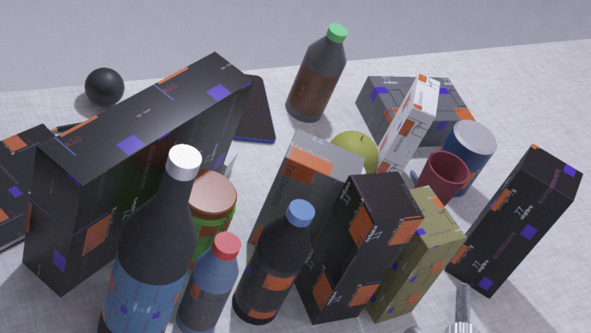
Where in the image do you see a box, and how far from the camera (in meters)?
[357, 246], 0.892 meters

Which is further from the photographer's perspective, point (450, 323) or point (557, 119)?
point (557, 119)

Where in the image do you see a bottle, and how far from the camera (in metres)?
(210,285), 0.861 metres

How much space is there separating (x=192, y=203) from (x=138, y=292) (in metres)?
0.157

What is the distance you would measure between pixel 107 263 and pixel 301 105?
16.95 inches

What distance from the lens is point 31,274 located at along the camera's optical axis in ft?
3.027

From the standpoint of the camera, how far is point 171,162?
27.61 inches

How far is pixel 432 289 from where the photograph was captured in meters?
1.109

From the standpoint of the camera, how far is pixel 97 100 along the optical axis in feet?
3.666

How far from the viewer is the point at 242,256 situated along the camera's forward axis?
3.414 ft

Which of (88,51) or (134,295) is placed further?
(88,51)

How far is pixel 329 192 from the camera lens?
96.2 cm

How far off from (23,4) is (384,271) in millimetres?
1870

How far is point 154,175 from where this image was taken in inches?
35.82

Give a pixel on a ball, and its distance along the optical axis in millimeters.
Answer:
[104,86], 1109 millimeters

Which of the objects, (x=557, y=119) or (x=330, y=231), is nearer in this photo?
(x=330, y=231)

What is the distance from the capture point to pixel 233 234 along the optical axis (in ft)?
2.808

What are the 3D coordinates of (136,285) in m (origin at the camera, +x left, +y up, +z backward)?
(0.160, -0.120, -0.789)

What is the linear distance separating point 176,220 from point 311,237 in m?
0.307

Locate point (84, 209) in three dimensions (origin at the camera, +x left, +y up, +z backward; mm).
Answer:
(221, -44, -815)
